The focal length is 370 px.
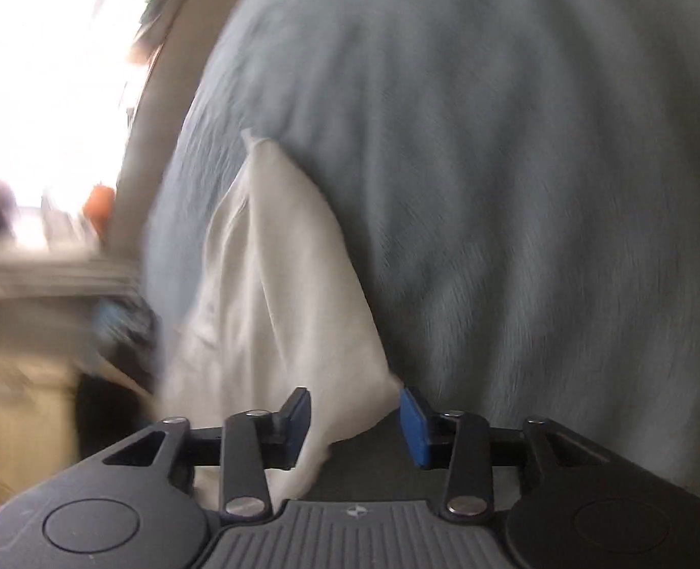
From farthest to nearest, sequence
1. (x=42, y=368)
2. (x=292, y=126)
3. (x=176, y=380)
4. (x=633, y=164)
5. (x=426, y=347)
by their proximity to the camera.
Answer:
1. (x=42, y=368)
2. (x=176, y=380)
3. (x=292, y=126)
4. (x=426, y=347)
5. (x=633, y=164)

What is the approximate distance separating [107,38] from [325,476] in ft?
7.747

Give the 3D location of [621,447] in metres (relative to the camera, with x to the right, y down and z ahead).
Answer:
(0.103, 0.060, 0.107)

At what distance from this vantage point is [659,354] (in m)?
0.102

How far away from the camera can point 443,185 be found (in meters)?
0.197

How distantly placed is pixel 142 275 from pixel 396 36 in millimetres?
1145

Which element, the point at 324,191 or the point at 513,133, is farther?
the point at 324,191

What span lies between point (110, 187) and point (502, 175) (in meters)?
2.035

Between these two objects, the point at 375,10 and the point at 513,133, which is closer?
the point at 513,133

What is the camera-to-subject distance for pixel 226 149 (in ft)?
1.691

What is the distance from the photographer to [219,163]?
0.536 meters

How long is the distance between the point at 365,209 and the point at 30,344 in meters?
1.966

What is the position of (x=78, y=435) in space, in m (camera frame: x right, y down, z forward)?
(-0.634, 0.339, 0.665)

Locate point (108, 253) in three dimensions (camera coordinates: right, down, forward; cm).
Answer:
(-126.9, -18.3, 171.0)

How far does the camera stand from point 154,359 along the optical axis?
30.31 inches

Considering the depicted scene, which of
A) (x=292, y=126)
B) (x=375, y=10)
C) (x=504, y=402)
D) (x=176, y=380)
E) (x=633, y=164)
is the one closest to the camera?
(x=633, y=164)

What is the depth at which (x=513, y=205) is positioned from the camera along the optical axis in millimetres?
161

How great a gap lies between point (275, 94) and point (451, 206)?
310mm

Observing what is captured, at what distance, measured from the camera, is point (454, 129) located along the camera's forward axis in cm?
19.5

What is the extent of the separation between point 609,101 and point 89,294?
1.932 meters

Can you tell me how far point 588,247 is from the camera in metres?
0.130

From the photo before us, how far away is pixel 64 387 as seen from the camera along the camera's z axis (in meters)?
1.316

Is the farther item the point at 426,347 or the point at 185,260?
the point at 185,260
